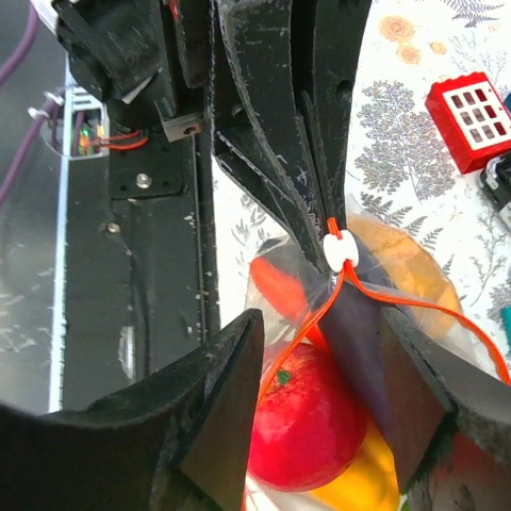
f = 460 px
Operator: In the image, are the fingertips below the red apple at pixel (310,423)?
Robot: no
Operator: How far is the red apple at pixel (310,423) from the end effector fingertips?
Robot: 90 millimetres
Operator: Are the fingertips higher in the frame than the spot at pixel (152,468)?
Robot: yes
